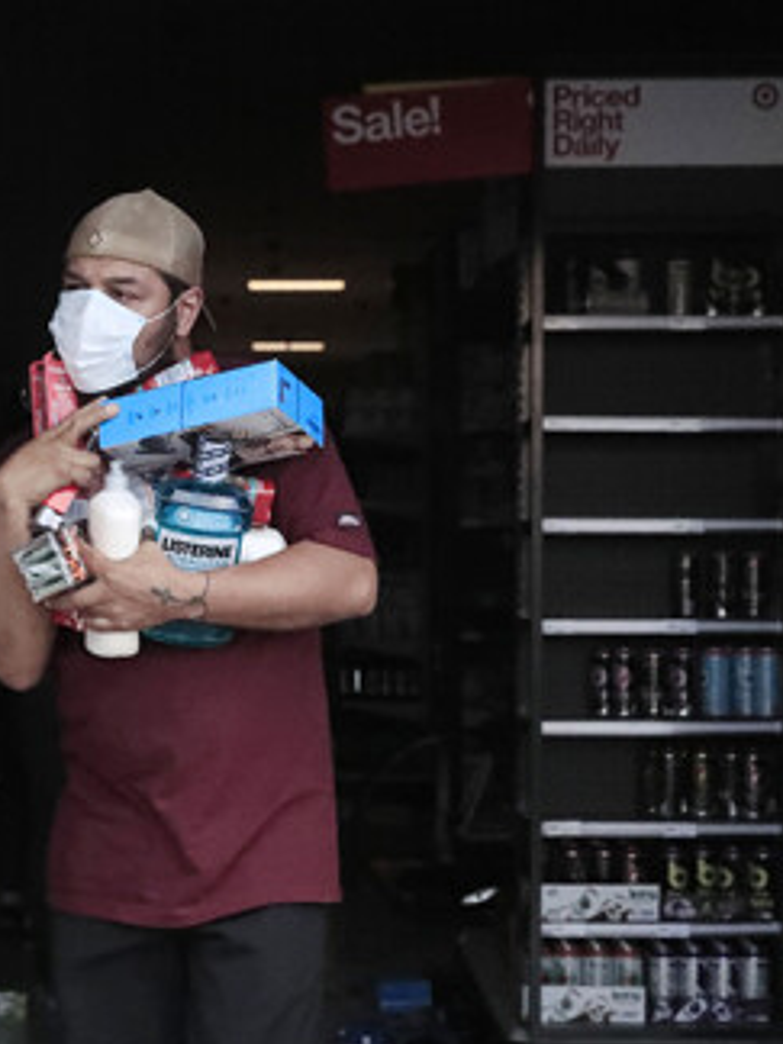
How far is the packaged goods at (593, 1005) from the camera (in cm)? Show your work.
Endpoints: (538, 1005), (647, 1006)
Real size ~ 29.7 cm
Size in the image = sqrt((647 - 538)**2 + (1006 - 1005)**2) = 109 px
Focal length ~ 2030 px
Distance from the camera = focal length * real size / size in the image = 2030 * 29.7 / 109 = 553.1 cm
